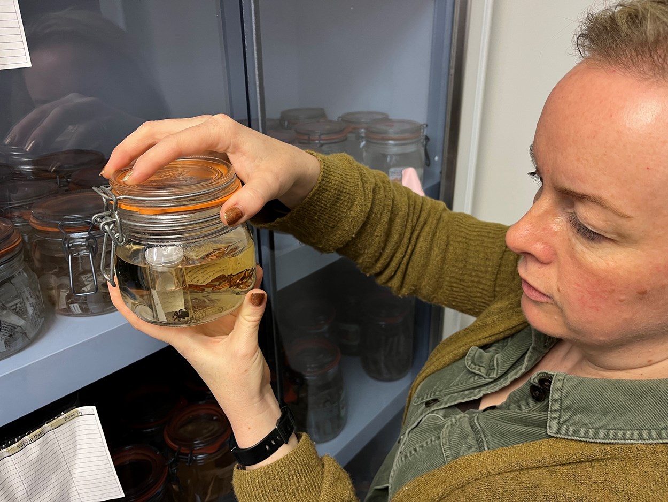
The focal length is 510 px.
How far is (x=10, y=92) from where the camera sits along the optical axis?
0.64 m

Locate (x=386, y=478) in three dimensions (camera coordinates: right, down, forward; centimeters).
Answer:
(8, 36, 81)

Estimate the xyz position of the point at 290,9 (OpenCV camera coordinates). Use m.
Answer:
(-0.09, -0.48, 1.02)

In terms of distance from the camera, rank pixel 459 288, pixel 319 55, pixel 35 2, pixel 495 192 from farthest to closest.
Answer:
pixel 495 192
pixel 319 55
pixel 459 288
pixel 35 2

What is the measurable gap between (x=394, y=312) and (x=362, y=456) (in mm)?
417

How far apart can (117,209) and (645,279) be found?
20.4 inches

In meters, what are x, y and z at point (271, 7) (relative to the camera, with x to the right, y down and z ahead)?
(-0.12, -0.46, 0.96)

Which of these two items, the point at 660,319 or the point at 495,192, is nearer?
the point at 660,319

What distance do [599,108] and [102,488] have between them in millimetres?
766

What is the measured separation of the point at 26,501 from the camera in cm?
62

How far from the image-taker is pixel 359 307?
1.45 metres

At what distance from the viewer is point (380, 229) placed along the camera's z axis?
83 cm

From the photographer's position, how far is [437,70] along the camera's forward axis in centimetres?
124

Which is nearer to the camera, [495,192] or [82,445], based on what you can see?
[82,445]

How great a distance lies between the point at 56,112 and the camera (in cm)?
71

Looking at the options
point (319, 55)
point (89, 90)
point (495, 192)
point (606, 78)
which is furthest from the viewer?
point (495, 192)

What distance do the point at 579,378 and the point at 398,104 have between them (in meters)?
0.90

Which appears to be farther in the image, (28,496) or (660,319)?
(28,496)

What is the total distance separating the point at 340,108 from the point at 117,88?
0.60m

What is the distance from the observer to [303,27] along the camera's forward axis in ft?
3.57

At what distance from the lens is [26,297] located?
0.61 meters

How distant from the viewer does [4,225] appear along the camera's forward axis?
2.03ft

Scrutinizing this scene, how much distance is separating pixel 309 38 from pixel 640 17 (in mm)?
732
